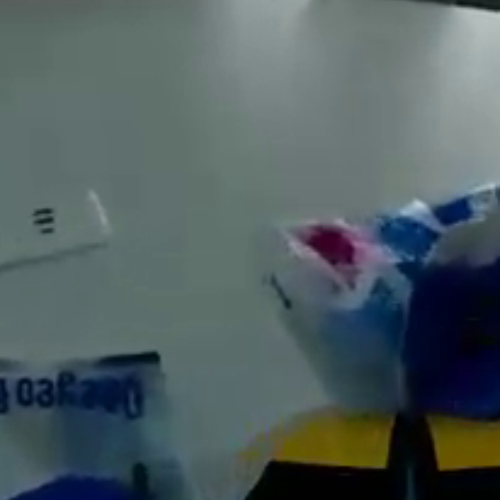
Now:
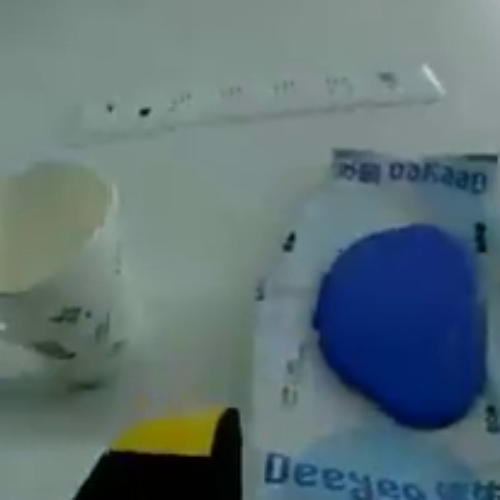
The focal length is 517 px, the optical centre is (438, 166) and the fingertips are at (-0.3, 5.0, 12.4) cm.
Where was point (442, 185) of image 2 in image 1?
[86, 410]
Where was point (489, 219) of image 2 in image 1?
[153, 452]
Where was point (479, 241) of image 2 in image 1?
[142, 488]
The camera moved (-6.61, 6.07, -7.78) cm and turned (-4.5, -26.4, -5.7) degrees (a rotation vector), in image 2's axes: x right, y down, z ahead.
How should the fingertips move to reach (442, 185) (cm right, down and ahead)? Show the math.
Same point in image 1: (86, 410)
Lens distortion: too large to triangulate
Depth by eye ≈ 28.4 cm
Right of the camera = (x - centre x) · depth / focal length = (442 - 438) · 28.4 / 517 = 0.2 cm
Down from the camera = (y - centre y) · depth / focal length = (185 - 166) · 28.4 / 517 = 1.0 cm
Offset = (right, down, depth) - fingertips = (0.2, 1.0, 28.4) - (-0.3, 5.0, 12.4) = (0.5, -4.0, 16.0) cm
Would closing now pinch that exact spot? no
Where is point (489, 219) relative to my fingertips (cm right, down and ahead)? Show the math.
Same point in image 1: (153, 452)
Lens distortion: too large to triangulate
Depth by eye ≈ 27.2 cm
Right of the camera = (x - centre x) · depth / focal length = (489 - 438) · 27.2 / 517 = 2.7 cm
Down from the camera = (y - centre y) · depth / focal length = (219 - 166) · 27.2 / 517 = 2.8 cm
Offset = (right, down, depth) - fingertips = (2.7, 2.8, 27.2) - (-0.3, 5.0, 12.4) = (3.0, -2.2, 14.8) cm
Would closing now pinch that exact spot? no
